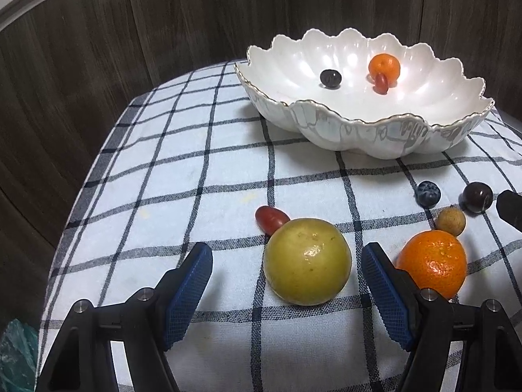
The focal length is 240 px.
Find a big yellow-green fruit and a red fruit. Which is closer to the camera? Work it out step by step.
Big yellow-green fruit: pixel (305, 256), depth ~ 11.1 cm
Red fruit: pixel (270, 219), depth ~ 16.0 cm
Compare the depths: 11.1 < 16.0
Closer to the camera: big yellow-green fruit
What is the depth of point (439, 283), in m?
0.101
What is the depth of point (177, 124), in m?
0.275
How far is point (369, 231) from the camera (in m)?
0.162
